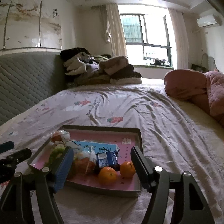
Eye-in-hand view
[request] What's the camera depth reading for the pink floor near (x=129, y=137)?
[reply] The depth is 34 centimeters.
[request] what depth is the blue packet near (x=107, y=158) at
[reply] Approximately 24 centimeters.
[request] Of the two, the spot at (x=119, y=209) and the spot at (x=146, y=115), which one is farther back?
[reply] The spot at (x=146, y=115), I'd say.
